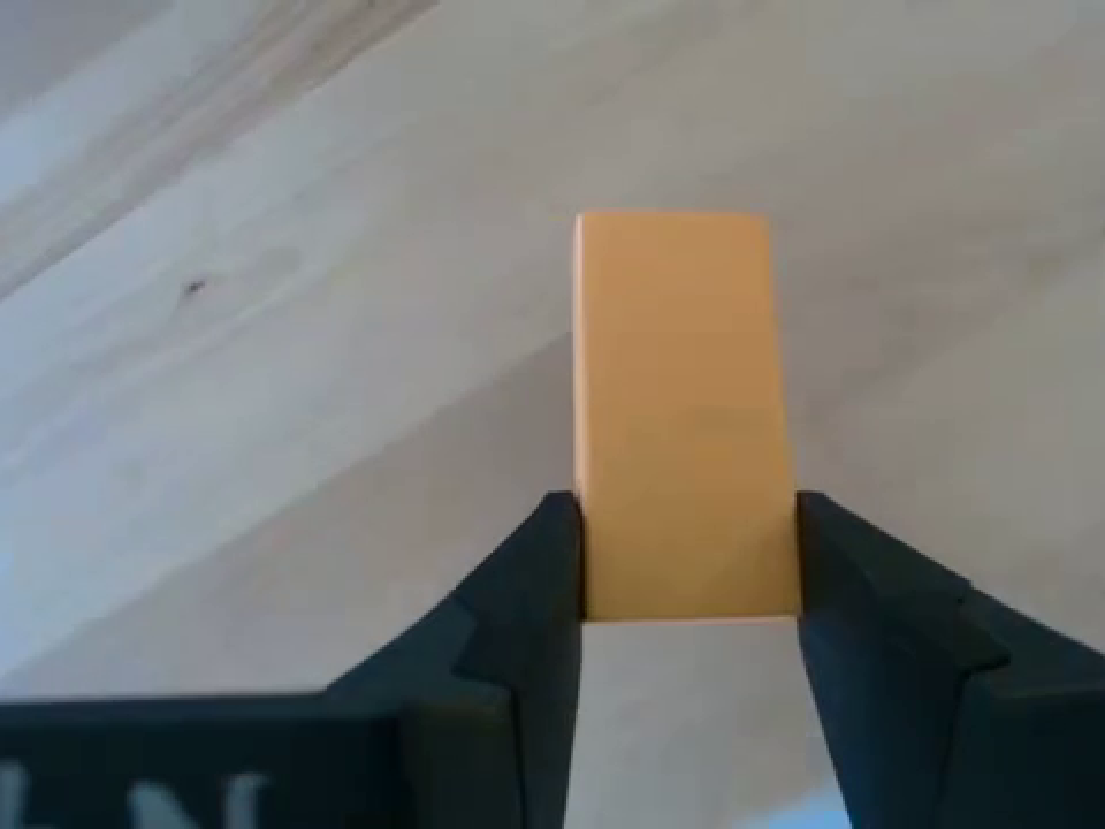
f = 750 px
1. The orange block width? No need to be exact. Reply in plain English.
The orange block measures 30mm across.
2. Measure the orange block for me, longest side. No need to be exact. Reply in plain English.
Tip to tip, the orange block measures about 59mm.
3. Tell me the distance from the camera to the orange block. No need to be exact. Reply in plain English.
Measured from the camera, the orange block is 104mm away.
